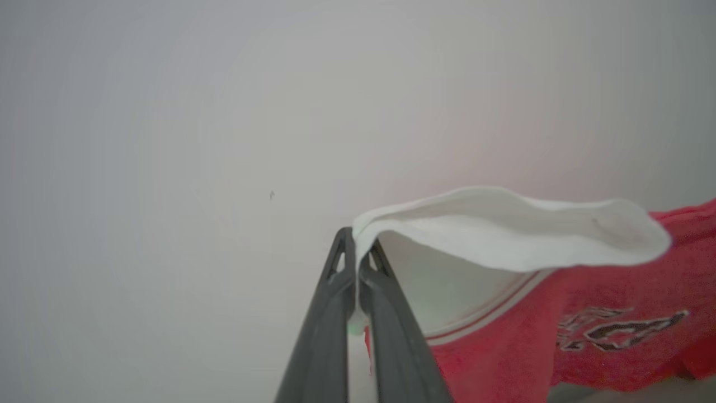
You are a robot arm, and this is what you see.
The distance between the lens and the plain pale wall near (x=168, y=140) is 28 centimeters.
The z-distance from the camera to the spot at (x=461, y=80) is 30 centimeters.
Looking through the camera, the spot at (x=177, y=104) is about 27 centimeters away.
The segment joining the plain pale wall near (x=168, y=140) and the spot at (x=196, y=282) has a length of 16 centimeters.
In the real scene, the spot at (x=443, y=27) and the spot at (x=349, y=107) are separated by 13 centimeters, point to point.
